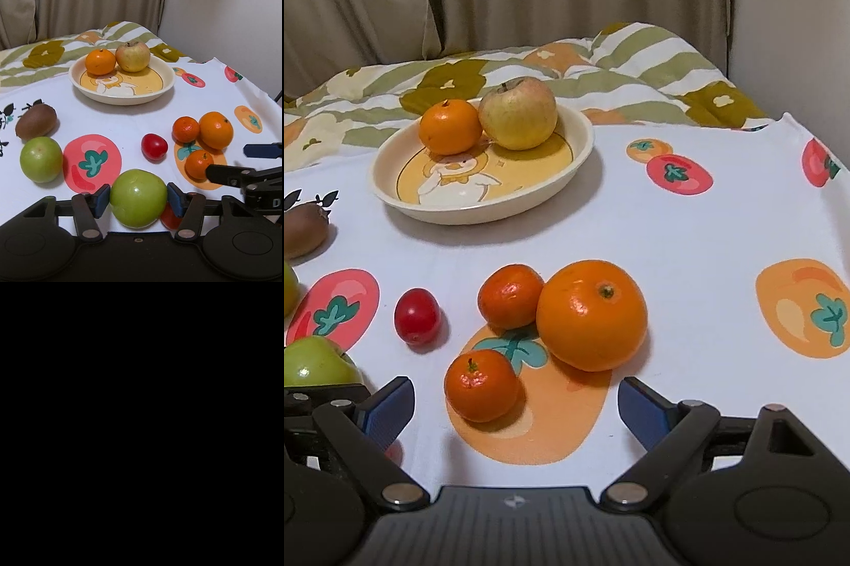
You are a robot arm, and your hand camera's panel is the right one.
Q: Do you know how wide the small mandarin at column 482, row 393 is?
A: About 1.4 in, judging by the image.
